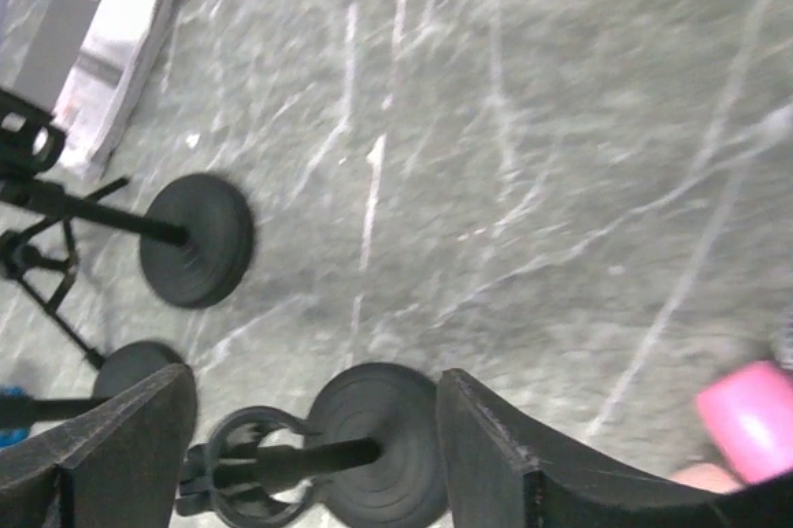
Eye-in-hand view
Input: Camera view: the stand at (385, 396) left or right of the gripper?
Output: Right.
